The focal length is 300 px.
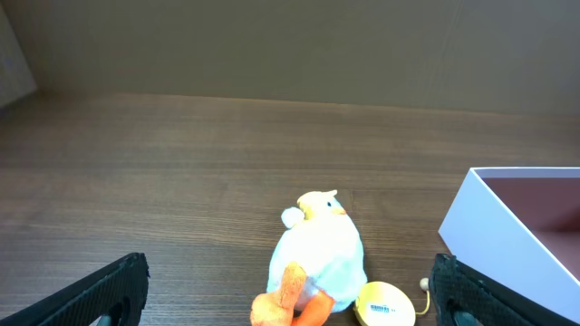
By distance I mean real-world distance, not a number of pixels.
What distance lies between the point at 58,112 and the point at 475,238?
0.685m

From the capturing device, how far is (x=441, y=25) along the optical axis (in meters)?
0.530

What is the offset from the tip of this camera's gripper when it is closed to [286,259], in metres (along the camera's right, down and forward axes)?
(-0.002, 0.038, 0.124)

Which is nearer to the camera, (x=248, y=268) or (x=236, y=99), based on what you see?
(x=248, y=268)

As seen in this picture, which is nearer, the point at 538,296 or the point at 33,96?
the point at 538,296

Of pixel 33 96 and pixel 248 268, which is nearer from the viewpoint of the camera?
pixel 248 268

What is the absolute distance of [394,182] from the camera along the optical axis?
411 mm

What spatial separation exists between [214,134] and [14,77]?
44.0 cm

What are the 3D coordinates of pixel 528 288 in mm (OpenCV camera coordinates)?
(175, 92, 214)

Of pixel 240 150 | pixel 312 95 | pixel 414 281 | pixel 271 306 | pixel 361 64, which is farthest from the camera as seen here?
pixel 312 95

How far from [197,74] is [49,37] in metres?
0.288

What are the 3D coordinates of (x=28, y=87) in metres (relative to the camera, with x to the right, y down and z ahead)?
(-0.548, -0.160, 0.609)

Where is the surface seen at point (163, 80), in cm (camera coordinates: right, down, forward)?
(-26.6, -17.5, 61.2)

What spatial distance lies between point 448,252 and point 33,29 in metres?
0.791

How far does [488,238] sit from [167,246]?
0.307 meters

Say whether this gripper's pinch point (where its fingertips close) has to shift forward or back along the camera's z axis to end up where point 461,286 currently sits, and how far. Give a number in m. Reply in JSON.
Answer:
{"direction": "back", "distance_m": 0.017}

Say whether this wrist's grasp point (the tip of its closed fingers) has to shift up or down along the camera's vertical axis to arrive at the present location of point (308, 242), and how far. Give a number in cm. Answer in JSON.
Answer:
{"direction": "down", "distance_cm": 2.6}

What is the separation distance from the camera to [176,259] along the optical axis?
0.961 ft

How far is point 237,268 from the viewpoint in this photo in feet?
0.945

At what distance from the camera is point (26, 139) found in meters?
0.463

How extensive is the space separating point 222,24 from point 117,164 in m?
0.312

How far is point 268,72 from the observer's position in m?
0.595

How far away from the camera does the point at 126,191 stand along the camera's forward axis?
14.67 inches

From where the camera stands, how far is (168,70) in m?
0.599

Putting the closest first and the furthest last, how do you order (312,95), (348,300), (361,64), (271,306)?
(271,306) < (348,300) < (361,64) < (312,95)

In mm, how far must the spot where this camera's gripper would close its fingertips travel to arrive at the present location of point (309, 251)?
128

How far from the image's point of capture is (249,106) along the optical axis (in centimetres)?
59.6
